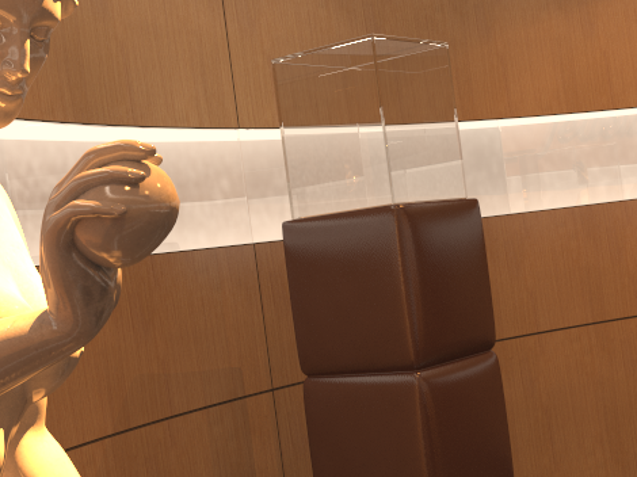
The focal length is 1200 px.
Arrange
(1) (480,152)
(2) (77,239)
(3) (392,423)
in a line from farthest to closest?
(1) (480,152), (3) (392,423), (2) (77,239)

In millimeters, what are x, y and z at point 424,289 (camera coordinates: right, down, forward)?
(311, 149, 3499)

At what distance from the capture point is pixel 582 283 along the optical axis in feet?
16.8

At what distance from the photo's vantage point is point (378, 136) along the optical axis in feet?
11.5

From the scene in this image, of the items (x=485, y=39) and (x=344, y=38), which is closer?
(x=344, y=38)

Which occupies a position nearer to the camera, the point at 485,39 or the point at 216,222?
the point at 216,222

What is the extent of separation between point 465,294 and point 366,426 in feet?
1.64

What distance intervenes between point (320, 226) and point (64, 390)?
873mm

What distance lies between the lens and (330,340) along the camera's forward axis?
143 inches

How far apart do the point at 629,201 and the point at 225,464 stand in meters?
2.26

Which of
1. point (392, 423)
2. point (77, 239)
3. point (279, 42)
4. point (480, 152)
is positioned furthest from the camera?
point (480, 152)

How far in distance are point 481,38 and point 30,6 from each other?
387 centimetres

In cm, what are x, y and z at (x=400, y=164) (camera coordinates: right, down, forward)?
(24, -22, 355)

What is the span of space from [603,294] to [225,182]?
1.90 m

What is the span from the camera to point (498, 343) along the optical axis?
16.2 feet

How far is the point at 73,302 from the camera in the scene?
1058mm

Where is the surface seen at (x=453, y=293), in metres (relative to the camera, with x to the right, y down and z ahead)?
(0.41, 0.17, 3.60)

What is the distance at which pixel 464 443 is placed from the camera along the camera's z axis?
3562mm

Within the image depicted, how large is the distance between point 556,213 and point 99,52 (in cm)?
221

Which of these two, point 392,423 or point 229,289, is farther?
point 229,289

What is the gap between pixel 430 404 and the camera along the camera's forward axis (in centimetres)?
347

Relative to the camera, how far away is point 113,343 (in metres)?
3.63

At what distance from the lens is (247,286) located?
4181 mm
